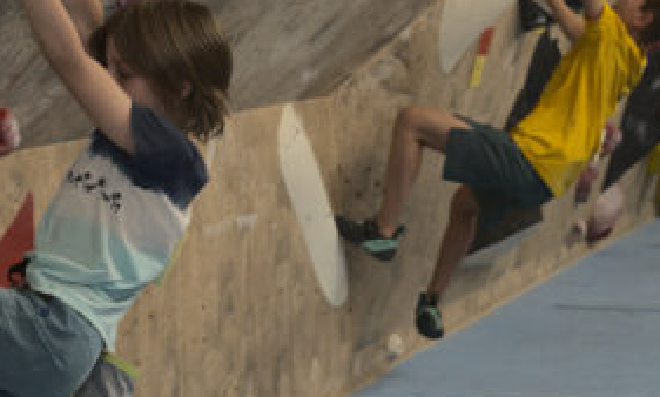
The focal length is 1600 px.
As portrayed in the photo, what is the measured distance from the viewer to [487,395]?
4.31m

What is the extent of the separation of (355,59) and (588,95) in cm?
79

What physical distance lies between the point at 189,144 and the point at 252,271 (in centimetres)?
160

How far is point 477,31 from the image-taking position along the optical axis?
4623mm

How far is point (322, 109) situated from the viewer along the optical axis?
4126 mm

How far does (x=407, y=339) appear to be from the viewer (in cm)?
482

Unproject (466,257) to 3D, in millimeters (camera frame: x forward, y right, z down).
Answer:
(5048, 426, 185)

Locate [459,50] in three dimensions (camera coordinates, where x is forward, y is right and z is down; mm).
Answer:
(4594, 366, -421)

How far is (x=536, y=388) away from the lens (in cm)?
438

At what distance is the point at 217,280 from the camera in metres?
3.61

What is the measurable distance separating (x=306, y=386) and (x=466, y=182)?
0.76 metres

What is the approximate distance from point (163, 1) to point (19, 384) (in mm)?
580

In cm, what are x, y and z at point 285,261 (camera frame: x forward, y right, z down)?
(396, -11, 16)

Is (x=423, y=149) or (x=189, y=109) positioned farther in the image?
(x=423, y=149)

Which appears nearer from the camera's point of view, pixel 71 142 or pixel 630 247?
pixel 71 142

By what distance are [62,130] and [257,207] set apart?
3.05 ft

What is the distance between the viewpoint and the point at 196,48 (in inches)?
88.2

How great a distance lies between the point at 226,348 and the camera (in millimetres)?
3678

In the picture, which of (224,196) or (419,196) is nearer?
(224,196)

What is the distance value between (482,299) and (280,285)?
5.23ft

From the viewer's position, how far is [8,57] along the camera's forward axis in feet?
8.12

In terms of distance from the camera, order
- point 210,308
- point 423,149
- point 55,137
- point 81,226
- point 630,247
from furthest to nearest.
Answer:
point 630,247 → point 423,149 → point 210,308 → point 55,137 → point 81,226

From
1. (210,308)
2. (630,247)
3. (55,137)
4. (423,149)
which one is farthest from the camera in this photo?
(630,247)
